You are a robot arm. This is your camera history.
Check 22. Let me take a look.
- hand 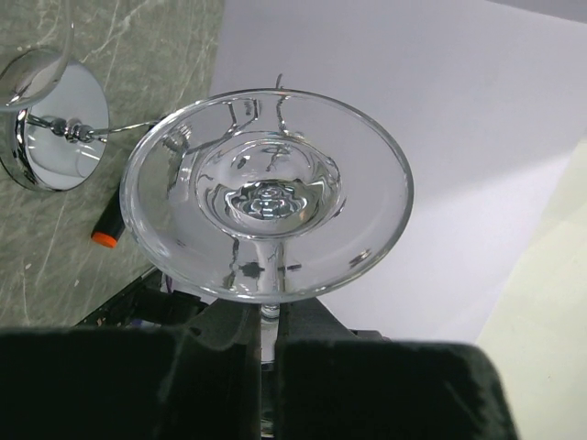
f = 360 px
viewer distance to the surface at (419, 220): 0.933 m
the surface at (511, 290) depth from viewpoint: 1.021 m
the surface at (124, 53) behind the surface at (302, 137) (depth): 0.330 m
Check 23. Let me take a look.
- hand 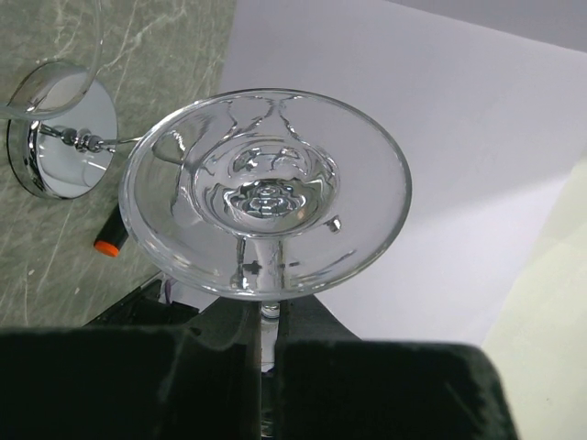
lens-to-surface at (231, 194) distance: 0.134 m
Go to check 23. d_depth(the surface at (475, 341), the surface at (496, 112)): 0.205 m
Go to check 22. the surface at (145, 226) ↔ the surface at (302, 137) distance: 0.073 m
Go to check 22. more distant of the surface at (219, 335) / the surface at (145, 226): The surface at (145, 226)
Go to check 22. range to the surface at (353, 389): 0.031 m
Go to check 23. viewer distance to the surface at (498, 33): 0.792 m
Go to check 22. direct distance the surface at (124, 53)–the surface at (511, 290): 1.097 m
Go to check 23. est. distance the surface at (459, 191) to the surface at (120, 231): 0.773 m
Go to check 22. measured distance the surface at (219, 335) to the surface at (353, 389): 0.047 m
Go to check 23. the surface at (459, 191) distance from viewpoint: 0.895 m
